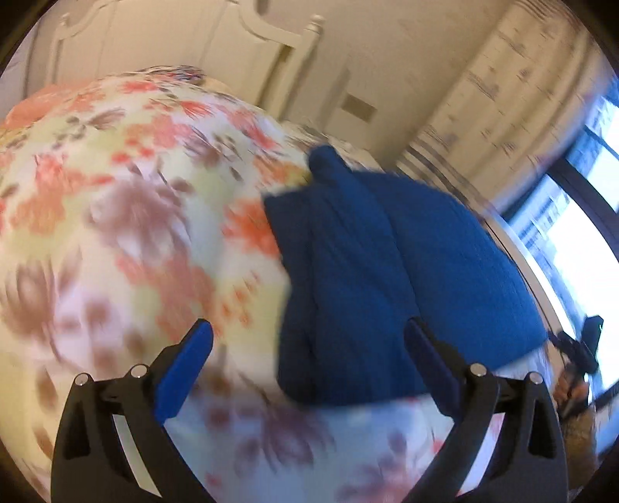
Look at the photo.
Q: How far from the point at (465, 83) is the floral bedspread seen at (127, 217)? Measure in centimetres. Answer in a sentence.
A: A straight line from the floral bedspread seen at (127, 217) to the point at (465, 83) would be 129.1 cm long.
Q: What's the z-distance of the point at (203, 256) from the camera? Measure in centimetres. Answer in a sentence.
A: The point at (203, 256) appears at a camera distance of 18.8 cm.
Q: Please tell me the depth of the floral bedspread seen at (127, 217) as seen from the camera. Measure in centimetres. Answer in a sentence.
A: The camera is separated from the floral bedspread seen at (127, 217) by 14.6 cm.
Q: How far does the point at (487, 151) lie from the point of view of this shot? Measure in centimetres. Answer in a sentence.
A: Relative to the camera, the point at (487, 151) sits at a depth of 68.3 cm.
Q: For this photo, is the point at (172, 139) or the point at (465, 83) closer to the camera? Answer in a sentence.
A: Comparing the point at (172, 139) with the point at (465, 83), the nearer to the camera is the point at (172, 139).
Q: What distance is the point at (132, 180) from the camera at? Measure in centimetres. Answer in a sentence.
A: In camera coordinates, the point at (132, 180) has a depth of 16.4 cm.
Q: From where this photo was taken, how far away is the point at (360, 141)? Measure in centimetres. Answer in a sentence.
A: The range from the camera to the point at (360, 141) is 118.7 cm.
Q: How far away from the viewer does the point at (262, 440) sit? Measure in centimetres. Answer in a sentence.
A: The point at (262, 440) lies at roughly 11.5 cm from the camera.
